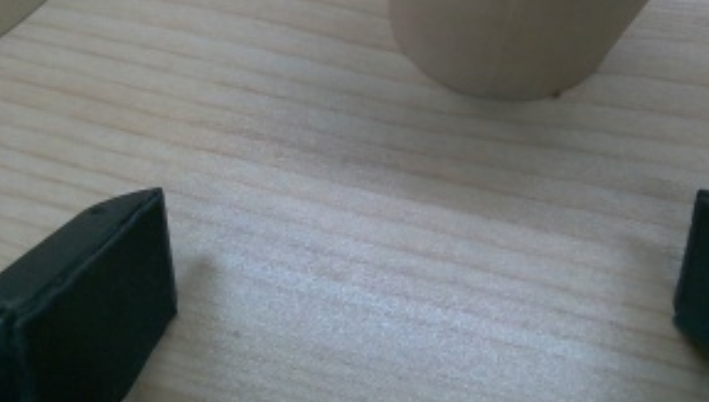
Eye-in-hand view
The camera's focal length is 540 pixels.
Please tell me the depth of the spot at pixel x=20, y=344 as seen from the camera. Give it in inches. Format: JSON

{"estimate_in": 2}

How far off is the spot at pixel x=267, y=292 from whoever took this picture, in inches? Format: JSON

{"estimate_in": 4}

Is the spot at pixel x=488, y=144 more distant from the camera than 10 inches? Format: JSON

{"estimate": false}

